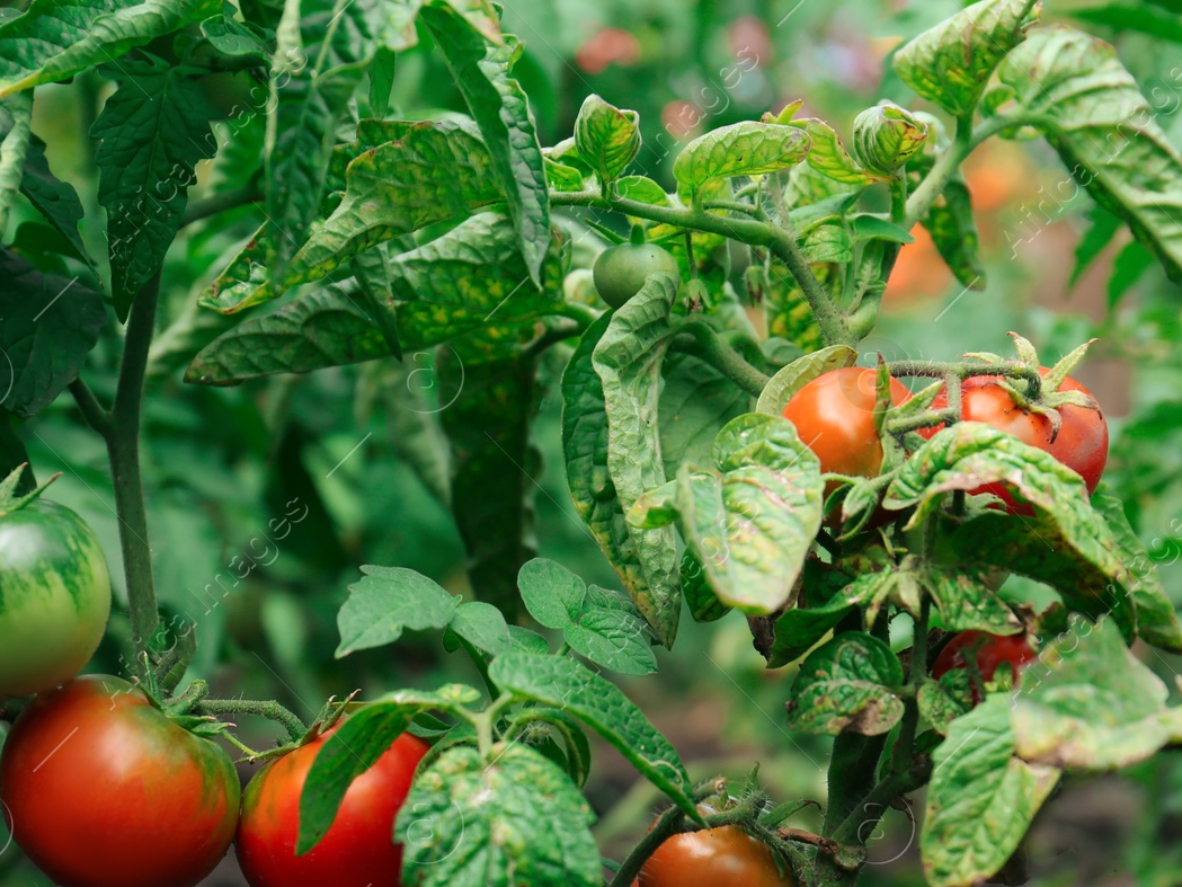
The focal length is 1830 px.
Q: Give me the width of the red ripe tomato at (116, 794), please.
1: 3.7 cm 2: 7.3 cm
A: 2: 7.3 cm
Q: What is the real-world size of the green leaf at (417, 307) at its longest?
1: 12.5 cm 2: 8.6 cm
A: 1: 12.5 cm
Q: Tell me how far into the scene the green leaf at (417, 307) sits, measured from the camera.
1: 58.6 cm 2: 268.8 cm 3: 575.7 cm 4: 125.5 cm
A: 1: 58.6 cm
